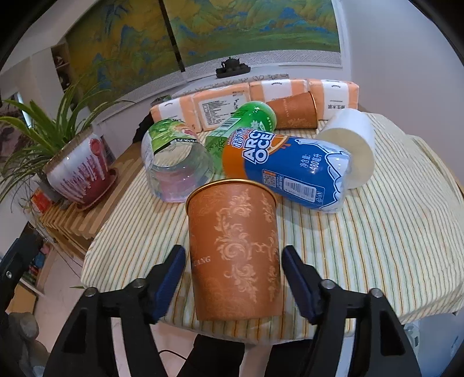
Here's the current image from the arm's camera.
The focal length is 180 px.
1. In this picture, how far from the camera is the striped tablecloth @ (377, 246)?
12.2 cm
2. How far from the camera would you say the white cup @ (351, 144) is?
13.6 cm
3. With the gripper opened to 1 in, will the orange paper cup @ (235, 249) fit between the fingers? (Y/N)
N
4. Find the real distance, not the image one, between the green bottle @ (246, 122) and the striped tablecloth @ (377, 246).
21.0 cm
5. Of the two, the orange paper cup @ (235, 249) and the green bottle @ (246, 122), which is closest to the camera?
the orange paper cup
